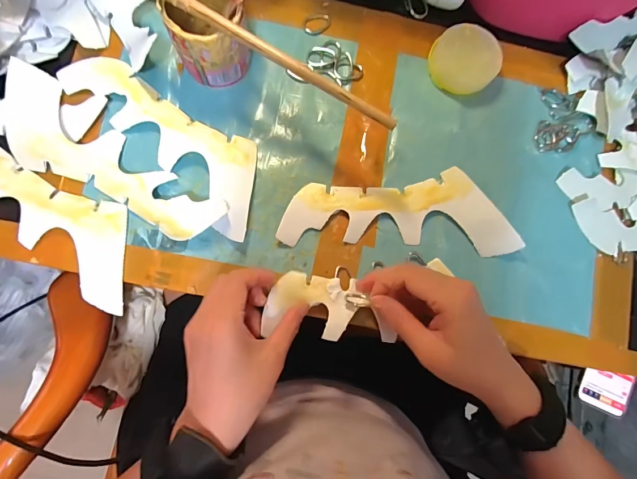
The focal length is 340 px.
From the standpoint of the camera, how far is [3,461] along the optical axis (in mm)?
318

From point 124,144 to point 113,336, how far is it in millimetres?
261

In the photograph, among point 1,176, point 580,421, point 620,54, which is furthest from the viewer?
point 580,421

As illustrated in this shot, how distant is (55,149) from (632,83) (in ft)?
1.824

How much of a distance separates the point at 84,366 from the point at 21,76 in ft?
0.937

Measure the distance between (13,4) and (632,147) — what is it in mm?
595

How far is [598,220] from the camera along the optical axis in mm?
349

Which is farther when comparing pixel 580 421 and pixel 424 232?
pixel 580 421

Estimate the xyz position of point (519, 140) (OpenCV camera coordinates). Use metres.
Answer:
(0.207, -0.102, 0.351)

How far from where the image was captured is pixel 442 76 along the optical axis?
1.121 ft

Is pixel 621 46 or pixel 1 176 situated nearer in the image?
pixel 1 176

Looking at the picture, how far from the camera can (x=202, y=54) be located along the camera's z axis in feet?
0.905

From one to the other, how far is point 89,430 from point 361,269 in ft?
2.799

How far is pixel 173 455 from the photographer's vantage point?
0.237 meters

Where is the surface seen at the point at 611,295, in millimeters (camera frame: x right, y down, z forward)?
(298, 57, 345)

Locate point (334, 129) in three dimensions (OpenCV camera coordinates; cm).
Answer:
(1.6, -10.8, 33.2)

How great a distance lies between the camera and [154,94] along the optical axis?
315 mm

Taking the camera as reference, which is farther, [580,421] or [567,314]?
[580,421]

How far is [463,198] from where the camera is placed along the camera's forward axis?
1.086ft

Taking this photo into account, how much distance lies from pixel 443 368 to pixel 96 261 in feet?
0.987

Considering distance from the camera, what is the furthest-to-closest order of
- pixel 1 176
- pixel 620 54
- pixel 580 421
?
1. pixel 580 421
2. pixel 620 54
3. pixel 1 176

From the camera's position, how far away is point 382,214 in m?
0.328

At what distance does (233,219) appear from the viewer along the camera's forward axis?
11.93 inches
